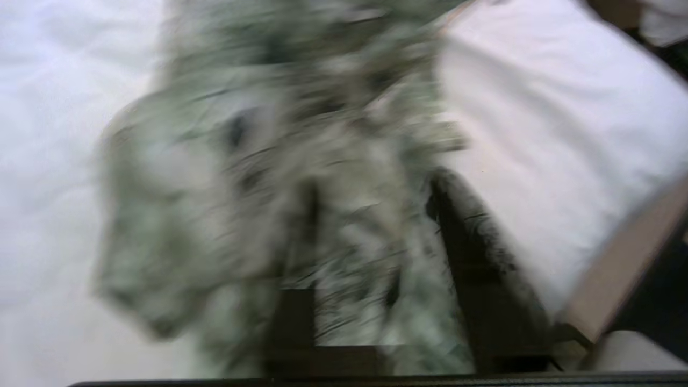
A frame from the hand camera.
The point at x=622, y=91 has a depth from the camera of 15 inches.
Of the point at x=33, y=308 and the point at x=650, y=200, the more remote from the camera is the point at x=650, y=200.
The range from the camera to the point at x=5, y=77 is 14 inches.
From the viewpoint of this photo, the point at x=65, y=101 is 14 inches away.
Looking through the camera, the point at x=575, y=288 is about 14 inches away.
